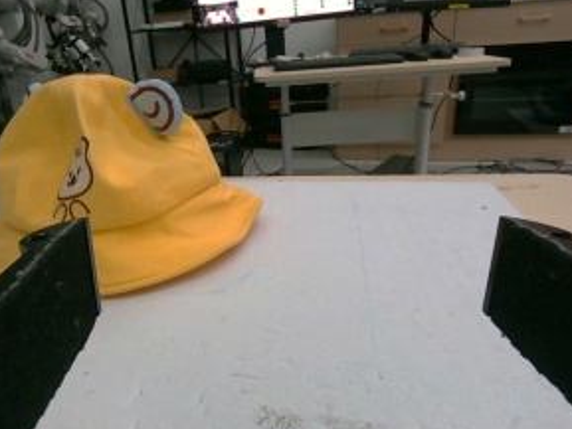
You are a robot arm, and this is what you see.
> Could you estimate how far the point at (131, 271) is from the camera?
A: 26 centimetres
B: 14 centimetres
A
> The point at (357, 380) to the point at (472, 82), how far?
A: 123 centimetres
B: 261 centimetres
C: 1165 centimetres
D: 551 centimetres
B
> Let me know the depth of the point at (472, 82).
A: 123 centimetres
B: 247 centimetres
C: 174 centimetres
B
